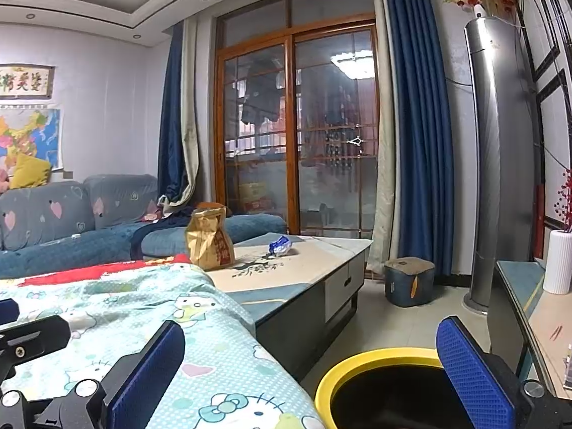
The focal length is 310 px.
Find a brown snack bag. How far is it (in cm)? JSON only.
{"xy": [210, 245], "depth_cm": 118.8}
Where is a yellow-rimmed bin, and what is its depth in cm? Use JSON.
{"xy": [397, 400], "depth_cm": 42.4}
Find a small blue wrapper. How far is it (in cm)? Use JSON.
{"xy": [279, 248], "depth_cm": 142.4}
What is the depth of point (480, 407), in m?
0.077
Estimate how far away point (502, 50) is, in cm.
127.4
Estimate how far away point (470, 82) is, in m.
1.740
